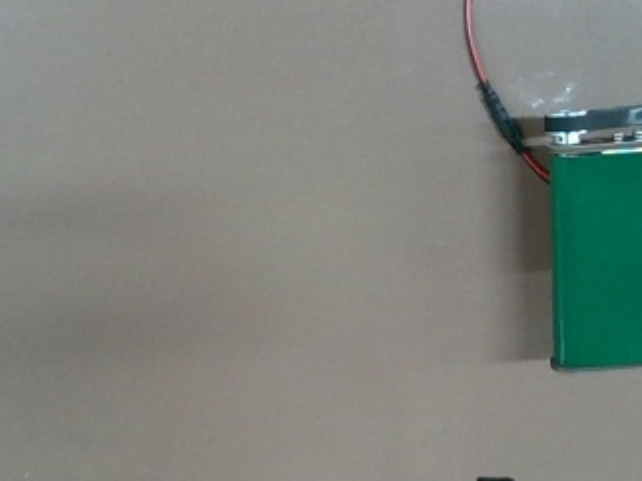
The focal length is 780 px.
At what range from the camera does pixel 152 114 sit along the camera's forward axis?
0.567 meters

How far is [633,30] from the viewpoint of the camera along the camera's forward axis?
55.1 cm

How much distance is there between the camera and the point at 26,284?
1.968 feet

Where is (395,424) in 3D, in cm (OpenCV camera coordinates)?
(5.9, 14.6, 62.8)

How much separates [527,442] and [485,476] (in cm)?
5.2

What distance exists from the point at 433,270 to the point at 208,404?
0.209 m

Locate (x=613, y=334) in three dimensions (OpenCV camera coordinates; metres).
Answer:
(0.199, 0.063, 0.534)

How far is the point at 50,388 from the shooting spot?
2.039 feet

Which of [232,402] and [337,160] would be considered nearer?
[337,160]

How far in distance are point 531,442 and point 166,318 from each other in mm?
308

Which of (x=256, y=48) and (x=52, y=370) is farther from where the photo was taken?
(x=52, y=370)

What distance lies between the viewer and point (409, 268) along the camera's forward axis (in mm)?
596

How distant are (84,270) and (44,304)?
0.143 ft

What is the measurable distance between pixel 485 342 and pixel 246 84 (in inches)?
10.64

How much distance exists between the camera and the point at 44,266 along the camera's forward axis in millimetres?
596

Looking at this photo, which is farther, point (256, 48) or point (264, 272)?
point (264, 272)

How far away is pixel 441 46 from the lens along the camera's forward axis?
555mm

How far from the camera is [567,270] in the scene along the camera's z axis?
52.6 centimetres

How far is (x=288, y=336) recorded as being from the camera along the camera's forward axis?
0.610 m

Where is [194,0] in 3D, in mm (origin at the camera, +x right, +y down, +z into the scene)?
(-91, -172, 547)

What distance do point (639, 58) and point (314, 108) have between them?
0.779ft
